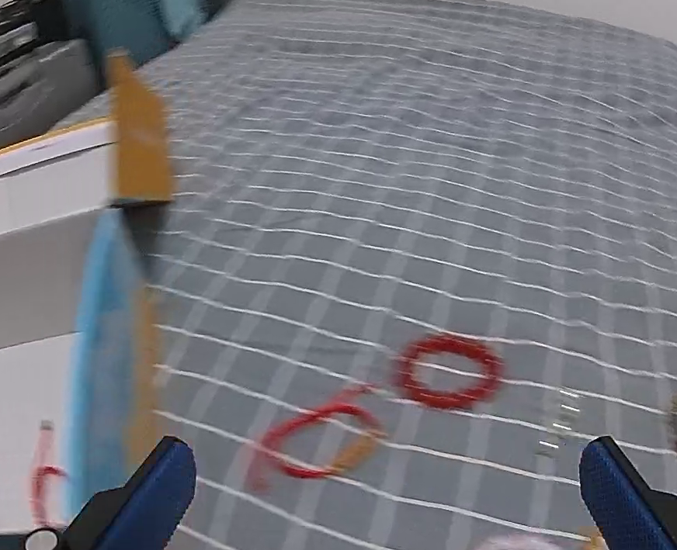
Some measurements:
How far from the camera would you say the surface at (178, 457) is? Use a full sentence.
Seen from the camera, the surface at (178, 457) lies at a depth of 3.9 in.
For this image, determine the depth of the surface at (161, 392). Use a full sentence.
From where the picture was taken, the surface at (161, 392) is about 13.7 in away.
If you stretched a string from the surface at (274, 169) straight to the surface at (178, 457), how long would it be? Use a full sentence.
Going straight from the surface at (274, 169) to the surface at (178, 457) covers 20.0 in.
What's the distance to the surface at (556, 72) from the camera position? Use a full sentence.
The z-distance from the camera to the surface at (556, 72) is 30.2 in.
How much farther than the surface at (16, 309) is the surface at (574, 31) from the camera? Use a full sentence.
The range offset of the surface at (574, 31) beyond the surface at (16, 309) is 19.1 in.
